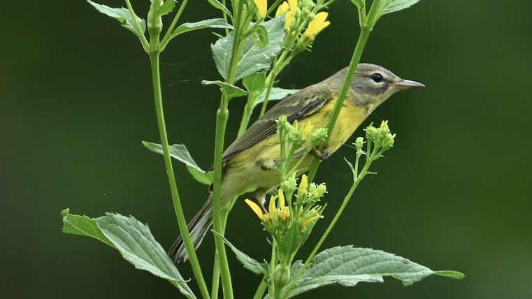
What distance is the green leaf at (357,270) from the camera at? Give it in centimeters. Leave out the unit.
53.8
